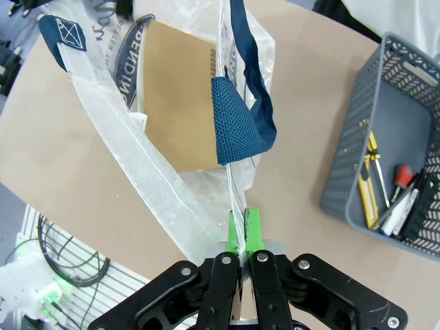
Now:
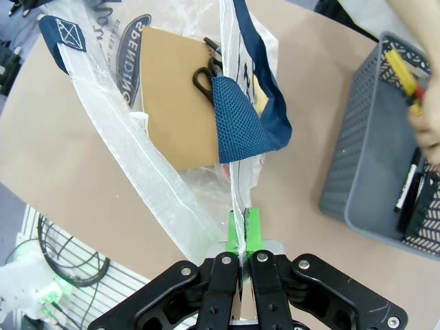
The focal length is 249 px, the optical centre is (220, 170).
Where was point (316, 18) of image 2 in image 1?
[314, 18]
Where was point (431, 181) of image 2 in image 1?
[431, 184]
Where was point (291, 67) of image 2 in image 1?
[291, 66]
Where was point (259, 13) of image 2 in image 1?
[258, 13]
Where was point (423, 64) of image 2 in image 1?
[425, 66]
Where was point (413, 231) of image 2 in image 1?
[413, 232]
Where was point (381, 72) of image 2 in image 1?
[384, 73]
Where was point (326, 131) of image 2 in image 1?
[326, 131]
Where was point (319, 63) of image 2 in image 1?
[319, 63]
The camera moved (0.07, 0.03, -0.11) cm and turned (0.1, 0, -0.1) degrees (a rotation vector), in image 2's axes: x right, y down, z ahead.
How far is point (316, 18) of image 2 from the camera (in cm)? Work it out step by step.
Match in image 1: (314, 18)
Lens distortion: too large to triangulate
Depth ~ 39.7 cm
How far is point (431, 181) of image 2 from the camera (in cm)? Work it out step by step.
Match in image 1: (431, 184)
Lens distortion: too large to triangulate
Depth ~ 33.5 cm
